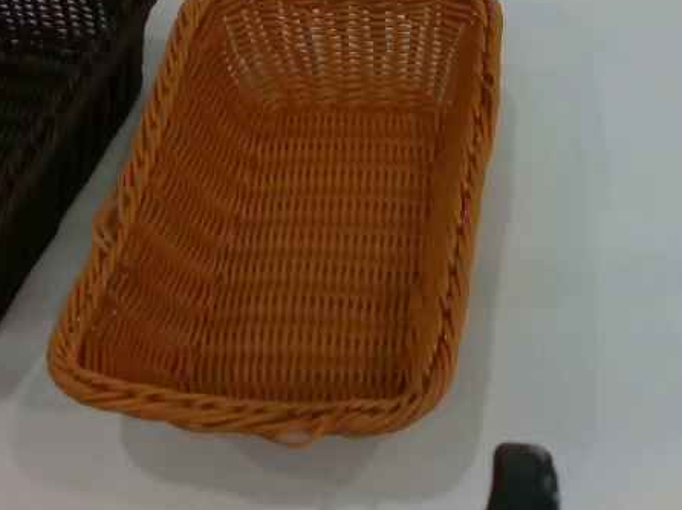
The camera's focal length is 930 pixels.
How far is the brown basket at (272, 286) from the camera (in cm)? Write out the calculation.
Actual size ≈ 19.4 cm
Opposite edges: (124, 171), (474, 227)
Size in the image = √((474 − 124)² + (227 − 171)²) = 354 px
Distance from the camera = focal length × actual size ÷ size in the image = 930 × 19.4 ÷ 354 = 51.0 cm
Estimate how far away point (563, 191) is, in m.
0.57
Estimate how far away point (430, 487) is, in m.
0.48
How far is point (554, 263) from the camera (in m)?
0.55
